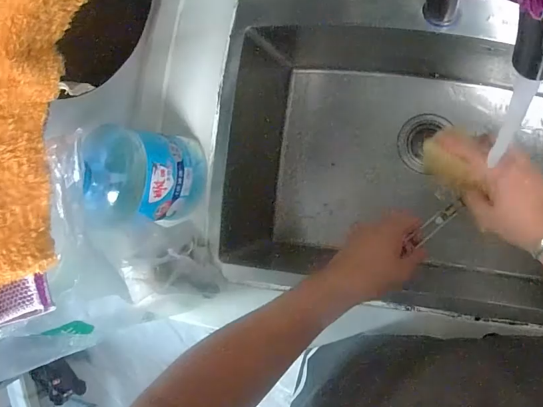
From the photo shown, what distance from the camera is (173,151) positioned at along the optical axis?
51.8 centimetres

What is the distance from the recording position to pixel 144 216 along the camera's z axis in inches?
18.85

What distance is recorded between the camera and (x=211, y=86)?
59.8cm

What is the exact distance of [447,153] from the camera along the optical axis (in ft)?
1.311

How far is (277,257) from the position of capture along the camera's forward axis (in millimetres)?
787

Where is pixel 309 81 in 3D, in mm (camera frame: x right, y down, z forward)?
(67, -241, 778)

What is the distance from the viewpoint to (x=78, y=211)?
28.0 cm

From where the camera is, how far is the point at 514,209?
347mm

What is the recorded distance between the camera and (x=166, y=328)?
1.763 m

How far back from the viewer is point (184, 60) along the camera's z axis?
24.23 inches
